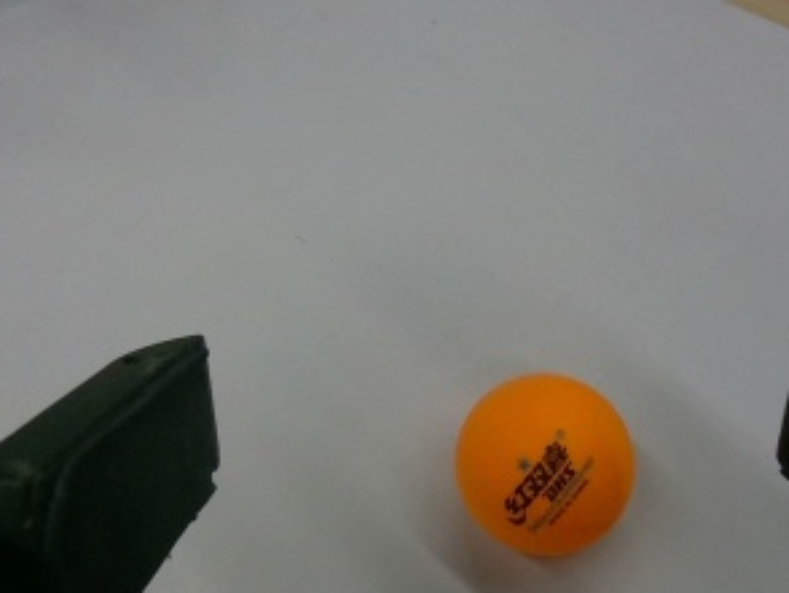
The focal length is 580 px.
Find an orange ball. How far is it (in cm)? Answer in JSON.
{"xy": [546, 449], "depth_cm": 11.4}
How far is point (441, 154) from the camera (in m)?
0.212
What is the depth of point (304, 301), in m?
0.175
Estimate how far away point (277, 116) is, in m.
0.219
